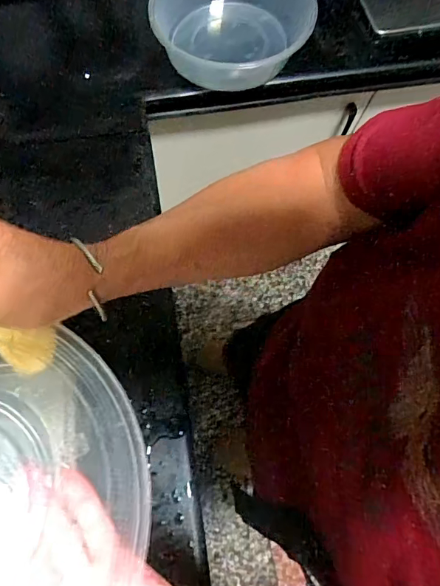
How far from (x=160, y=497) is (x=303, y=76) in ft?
1.897

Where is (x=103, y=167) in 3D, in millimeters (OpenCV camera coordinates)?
(-161, -175, 578)

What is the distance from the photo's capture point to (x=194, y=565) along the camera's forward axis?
1.547 feet

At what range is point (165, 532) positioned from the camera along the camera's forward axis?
1.558 ft

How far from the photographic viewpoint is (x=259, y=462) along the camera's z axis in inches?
18.25

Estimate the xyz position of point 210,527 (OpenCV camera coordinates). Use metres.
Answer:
(-0.033, 0.560, 1.200)

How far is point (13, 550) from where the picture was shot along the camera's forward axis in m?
0.282

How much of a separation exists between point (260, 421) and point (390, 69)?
546 mm

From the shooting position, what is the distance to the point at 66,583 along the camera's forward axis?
28.6 cm

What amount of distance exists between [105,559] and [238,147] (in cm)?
70.3

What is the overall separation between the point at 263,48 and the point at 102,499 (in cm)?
62.2

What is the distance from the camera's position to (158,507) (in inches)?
18.92

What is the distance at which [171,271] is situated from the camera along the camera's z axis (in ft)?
1.059

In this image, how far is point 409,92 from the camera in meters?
0.746

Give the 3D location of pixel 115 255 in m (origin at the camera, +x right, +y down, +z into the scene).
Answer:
(-0.071, -0.026, 0.289)

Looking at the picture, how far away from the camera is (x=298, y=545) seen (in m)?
0.417

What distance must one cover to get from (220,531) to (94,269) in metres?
1.088
